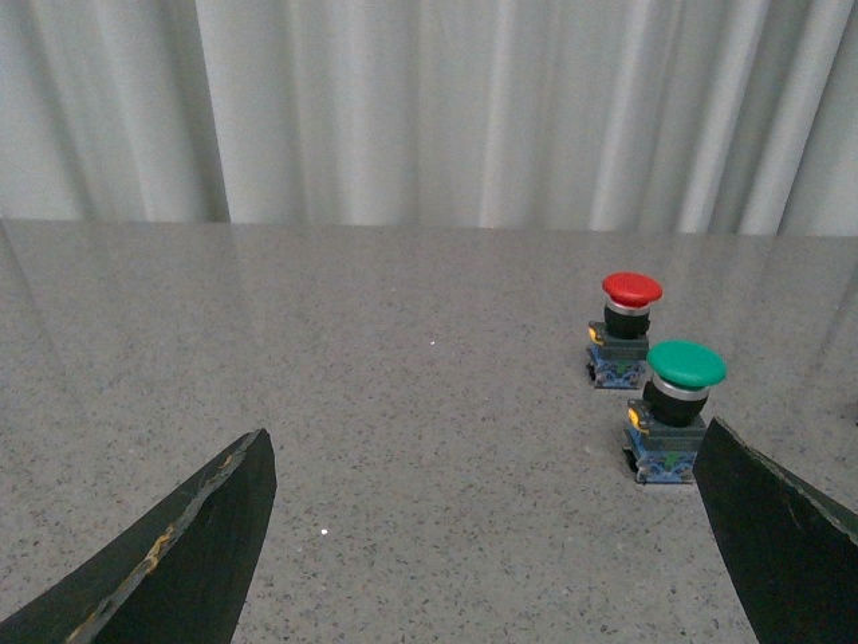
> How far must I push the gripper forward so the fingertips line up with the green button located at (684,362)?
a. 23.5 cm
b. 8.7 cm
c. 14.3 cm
c
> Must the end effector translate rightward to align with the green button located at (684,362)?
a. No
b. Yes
b
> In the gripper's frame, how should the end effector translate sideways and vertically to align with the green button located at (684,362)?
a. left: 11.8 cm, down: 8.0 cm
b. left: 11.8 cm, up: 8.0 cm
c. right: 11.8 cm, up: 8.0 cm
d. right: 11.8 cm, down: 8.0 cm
d
